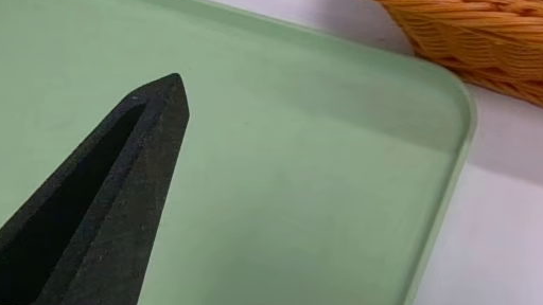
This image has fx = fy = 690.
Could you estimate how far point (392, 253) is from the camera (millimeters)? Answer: 288 millimeters
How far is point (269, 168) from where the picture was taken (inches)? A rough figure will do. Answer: 13 inches
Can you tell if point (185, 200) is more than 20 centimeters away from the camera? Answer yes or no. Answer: yes
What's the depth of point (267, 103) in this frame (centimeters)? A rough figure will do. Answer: 34 centimeters
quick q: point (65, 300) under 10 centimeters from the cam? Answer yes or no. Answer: yes
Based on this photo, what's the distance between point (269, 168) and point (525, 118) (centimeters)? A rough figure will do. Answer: 12 centimeters
